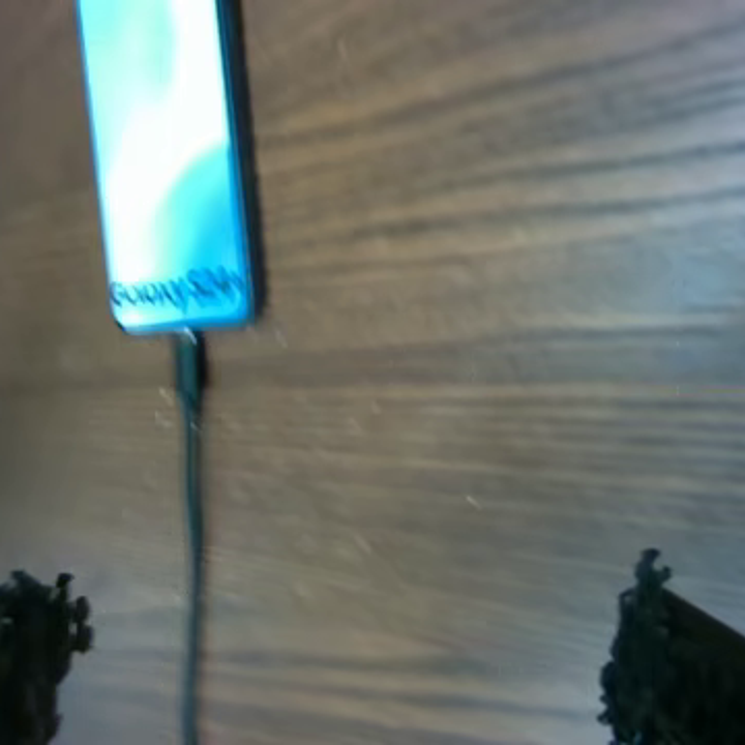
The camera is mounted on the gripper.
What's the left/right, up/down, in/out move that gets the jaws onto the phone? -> You'd move 6.3 cm left, 7.6 cm up and 17.4 cm forward.
